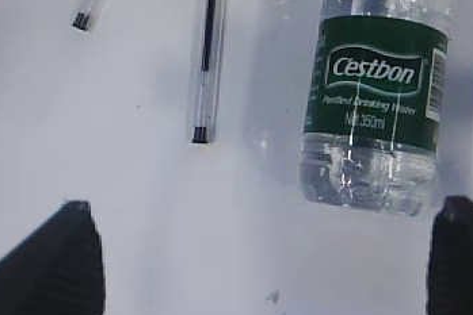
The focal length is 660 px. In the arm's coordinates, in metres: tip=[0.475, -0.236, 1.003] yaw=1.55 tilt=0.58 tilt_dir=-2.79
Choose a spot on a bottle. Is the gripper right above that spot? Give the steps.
Bottle: at (370, 125)
Spot straight below the gripper: (343, 183)
Error right in the picture ≈ 0.012 m
Error up in the picture ≈ 0.024 m
Picture right, in the arm's axes = (cos(yaw), sin(yaw)) = (cos(1.55), sin(1.55)) = (0.021, 1.000)
Picture up, in the arm's axes = (-sin(yaw), cos(yaw)) = (-1.000, 0.021)
Move = error right * picture right + error up * picture up = 0.012 * (0.021, 1.000) + 0.024 * (-1.000, 0.021) = (-0.024, 0.013) m
Goal = tip + move = (0.475, -0.236) + (-0.024, 0.013) = (0.451, -0.223) m
Length of the move = sqrt((-0.024)^2 + 0.013^2) = 0.027 m
Lined up (within 0.02 m)? 0.027 >= 0.02, so no
